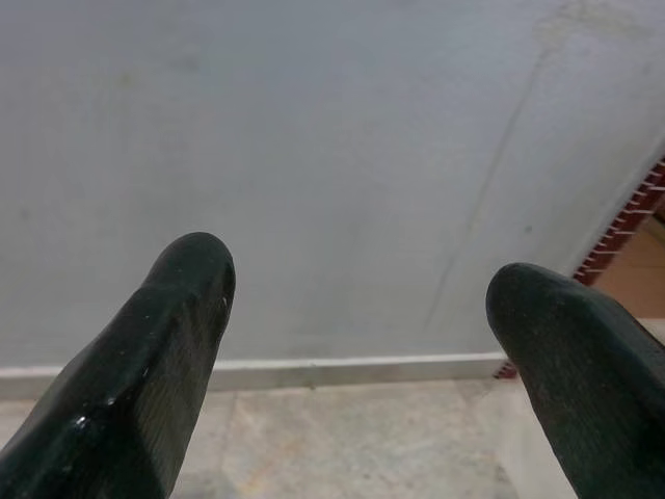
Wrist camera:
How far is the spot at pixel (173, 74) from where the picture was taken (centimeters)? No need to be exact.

approx. 54cm

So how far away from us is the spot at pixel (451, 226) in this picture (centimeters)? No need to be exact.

approx. 79cm

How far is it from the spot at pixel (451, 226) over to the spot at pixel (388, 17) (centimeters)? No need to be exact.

approx. 39cm

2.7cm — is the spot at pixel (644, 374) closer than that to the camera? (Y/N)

N

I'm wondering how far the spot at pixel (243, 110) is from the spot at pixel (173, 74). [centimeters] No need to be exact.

approx. 10cm

